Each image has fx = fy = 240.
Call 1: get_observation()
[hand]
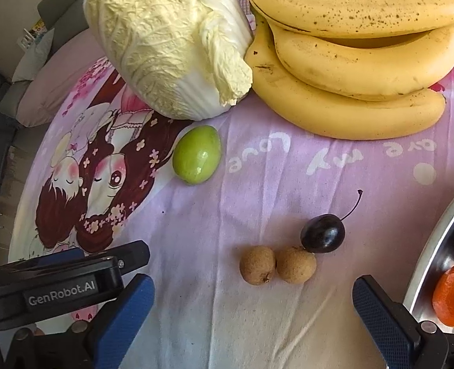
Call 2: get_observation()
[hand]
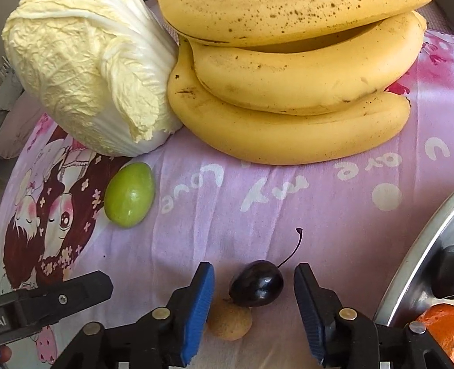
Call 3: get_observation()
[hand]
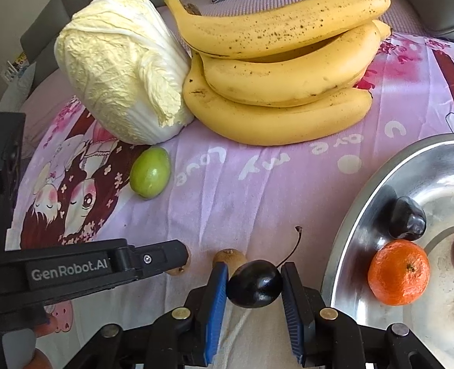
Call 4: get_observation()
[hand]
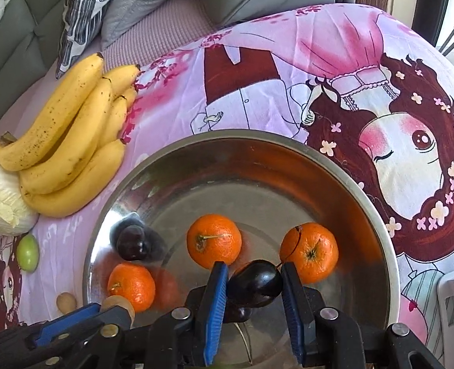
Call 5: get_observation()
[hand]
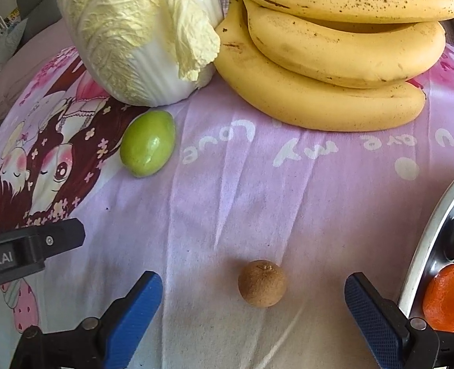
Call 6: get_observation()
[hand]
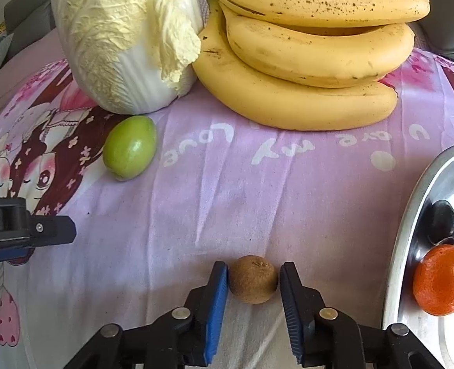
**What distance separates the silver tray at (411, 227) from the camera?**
3.5 in

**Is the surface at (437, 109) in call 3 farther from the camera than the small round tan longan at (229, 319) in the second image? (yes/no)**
yes

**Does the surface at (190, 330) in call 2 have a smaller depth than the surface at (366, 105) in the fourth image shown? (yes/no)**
yes

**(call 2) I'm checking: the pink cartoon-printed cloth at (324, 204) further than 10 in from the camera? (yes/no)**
no

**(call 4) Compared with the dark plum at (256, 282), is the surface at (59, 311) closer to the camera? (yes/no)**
no

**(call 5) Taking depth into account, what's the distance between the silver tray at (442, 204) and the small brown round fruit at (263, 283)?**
4.1 in

